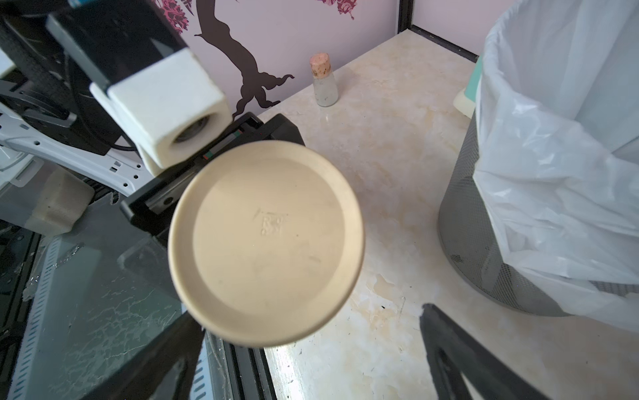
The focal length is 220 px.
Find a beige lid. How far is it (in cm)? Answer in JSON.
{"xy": [267, 232], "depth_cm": 9.6}
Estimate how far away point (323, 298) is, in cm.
8.7
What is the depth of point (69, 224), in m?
0.625
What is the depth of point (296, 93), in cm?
68.5
